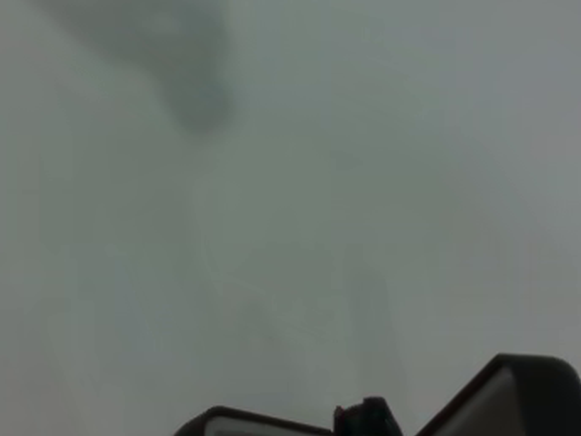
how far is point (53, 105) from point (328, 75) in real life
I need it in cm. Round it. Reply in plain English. The straight-line distance between point (328, 75) and point (53, 105) is 13 centimetres.
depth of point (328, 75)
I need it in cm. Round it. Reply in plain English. The camera sees point (328, 75) at a depth of 37 centimetres.
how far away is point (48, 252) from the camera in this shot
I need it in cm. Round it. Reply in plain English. From the lens, point (48, 252) is about 25 centimetres away.
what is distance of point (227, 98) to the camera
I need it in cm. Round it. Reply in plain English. Measured from the camera, point (227, 98) is 33 centimetres away.
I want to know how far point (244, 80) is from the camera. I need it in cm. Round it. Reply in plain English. The estimated depth of point (244, 80) from the camera is 34 centimetres.
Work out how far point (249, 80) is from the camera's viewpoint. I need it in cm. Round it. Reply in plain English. As far as I can tell, point (249, 80) is 34 centimetres from the camera.
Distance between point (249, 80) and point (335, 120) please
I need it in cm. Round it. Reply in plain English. The distance of point (249, 80) from point (335, 120) is about 4 centimetres.
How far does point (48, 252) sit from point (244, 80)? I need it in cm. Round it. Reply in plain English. The distance separating point (244, 80) and point (48, 252) is roughly 11 centimetres.
